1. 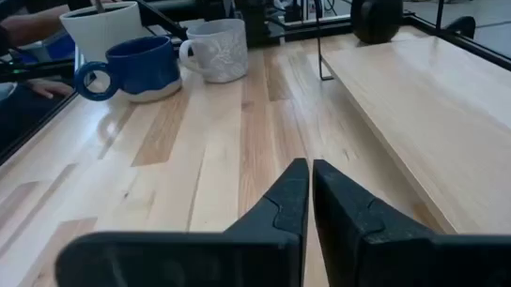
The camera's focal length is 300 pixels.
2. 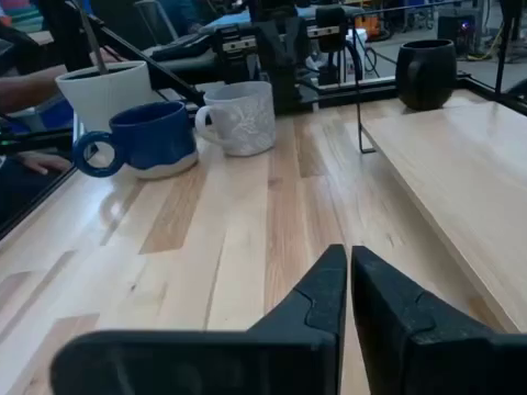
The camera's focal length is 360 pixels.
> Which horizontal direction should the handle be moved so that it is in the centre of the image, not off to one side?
right
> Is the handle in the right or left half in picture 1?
left
